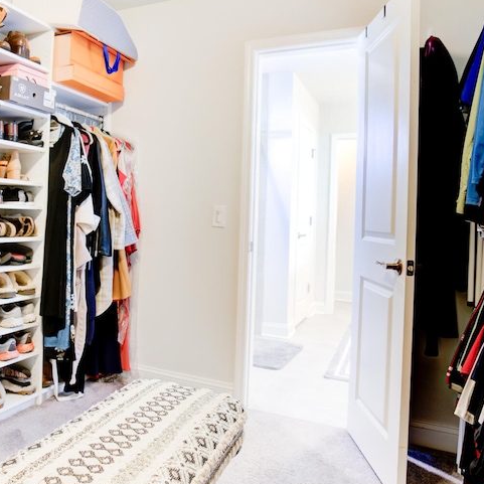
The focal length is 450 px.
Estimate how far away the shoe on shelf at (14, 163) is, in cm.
232.4
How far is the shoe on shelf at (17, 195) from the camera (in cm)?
249.4
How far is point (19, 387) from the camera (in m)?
2.408
